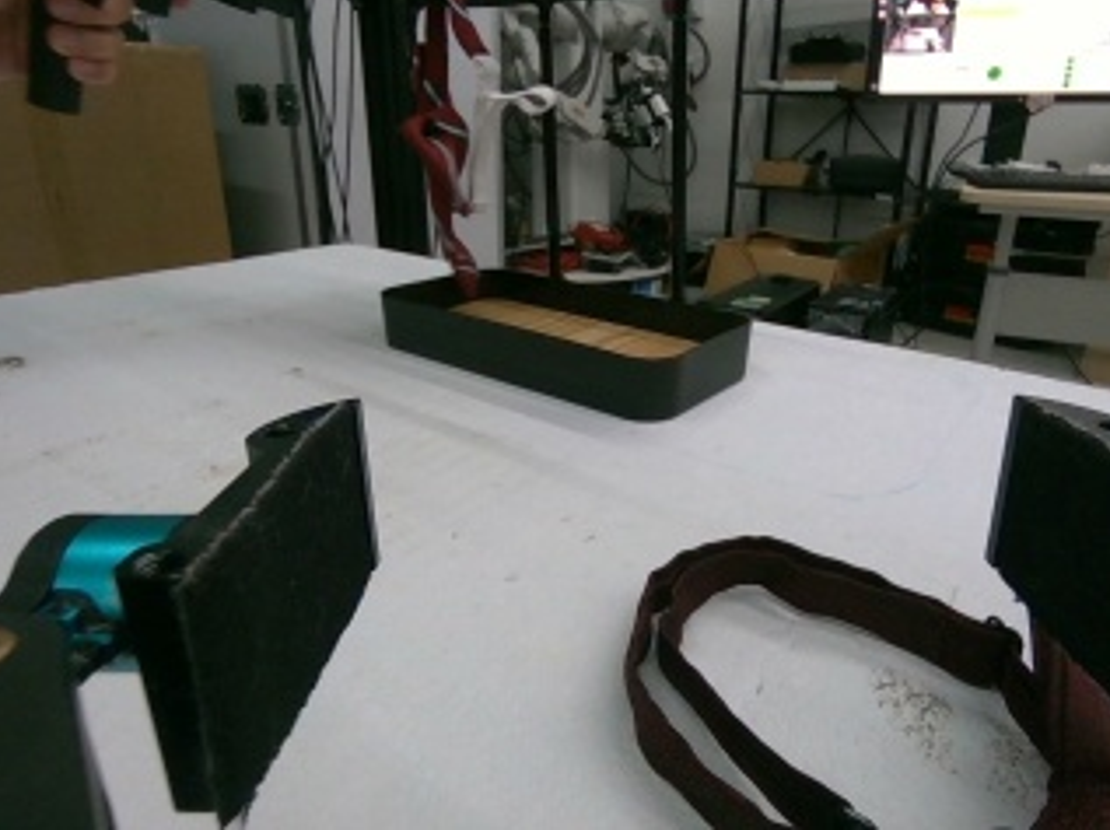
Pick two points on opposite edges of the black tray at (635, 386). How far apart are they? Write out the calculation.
Real span ≈ 20.0 cm
Edge pixels: (384, 306), (737, 377)
Apparent span = sqrt((737 - 384)^2 + (377 - 306)^2) = 360 px
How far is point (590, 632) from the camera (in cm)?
20.6
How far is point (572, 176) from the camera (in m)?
3.056
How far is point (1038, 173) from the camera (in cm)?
136.9
